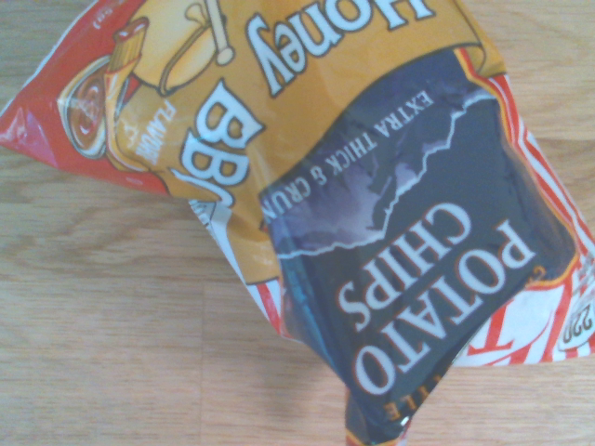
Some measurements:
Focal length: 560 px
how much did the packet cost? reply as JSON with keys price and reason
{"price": null, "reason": "can't tell from the photo, no price is visible"}
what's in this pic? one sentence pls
A bag of honey BBQ flavoured potato chips lying upside down on a light wooden surface.
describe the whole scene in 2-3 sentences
A crinkled packet of honey BBQ potato chips lies on a pale wood-grain surface, with its printing upside down to the camera. The packaging mixes red, gold and dark blue areas with red and white stripes. The image is a bit blurry and nothing else is on the visible surface.
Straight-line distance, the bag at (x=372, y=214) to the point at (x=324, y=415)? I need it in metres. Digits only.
0.090
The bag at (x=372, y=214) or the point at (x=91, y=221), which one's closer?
bag at (x=372, y=214)
